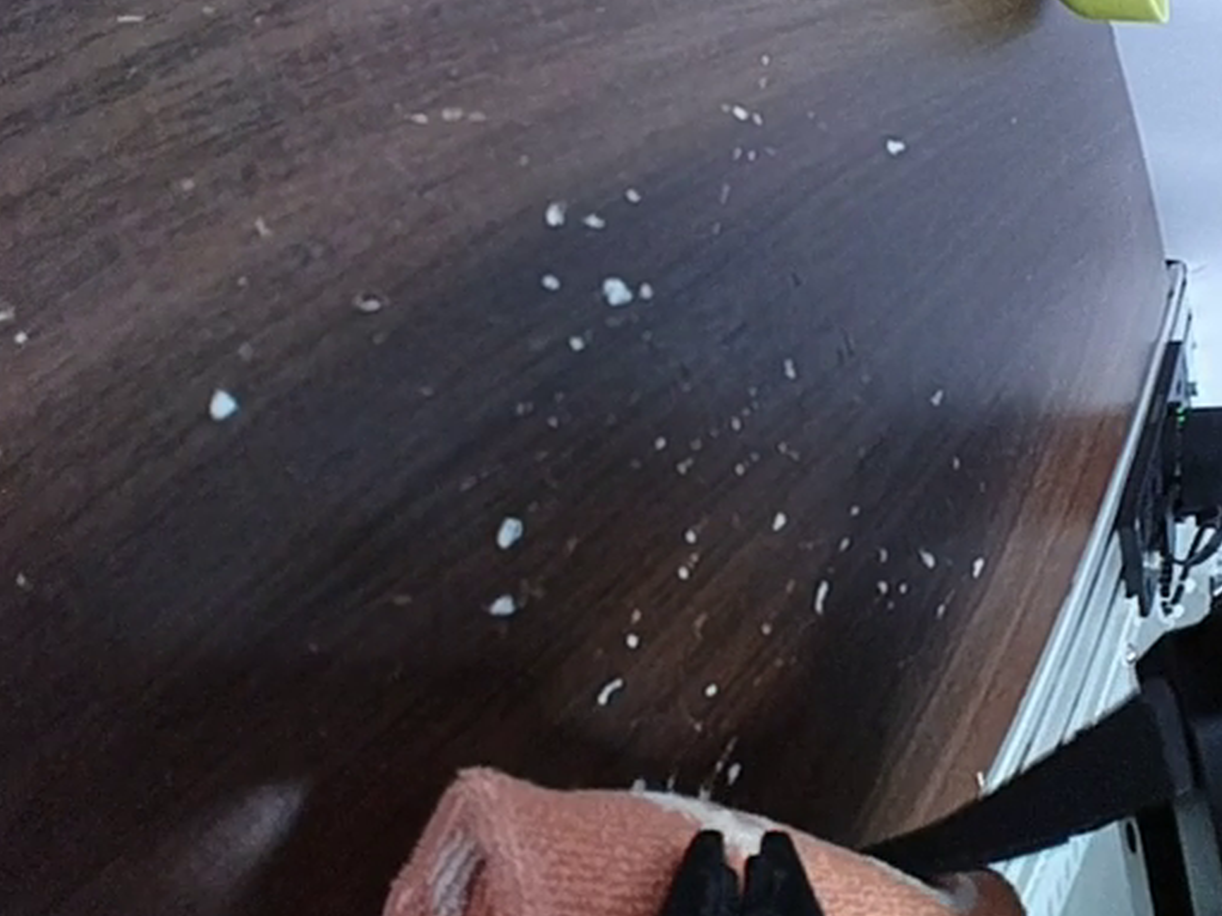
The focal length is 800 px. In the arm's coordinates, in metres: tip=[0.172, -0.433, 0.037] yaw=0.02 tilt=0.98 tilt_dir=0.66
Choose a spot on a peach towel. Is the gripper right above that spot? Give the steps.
Peach towel: pixel (527, 898)
Going straight down, the gripper lands at: (585, 810)
Offset right in the image ≈ -0.030 m
Offset up in the image ≈ 0.004 m
Image right, in the arm's axes = (cos(yaw), sin(yaw)) = (cos(0.02), sin(0.02)) = (1.000, 0.020)
Image up, in the arm's axes = (-sin(yaw), cos(yaw)) = (-0.020, 1.000)
Move = offset right · image right + offset up · image up = -0.030 · (1.000, 0.020) + 0.004 · (-0.020, 1.000) = (-0.030, 0.003) m
Target = tip + move = (0.172, -0.433) + (-0.030, 0.003) = (0.142, -0.430) m
Length of the move = √((-0.030)² + 0.003²) = 0.030 m
Lined up (within 0.02 m)? 0.030 ≥ 0.02, so no
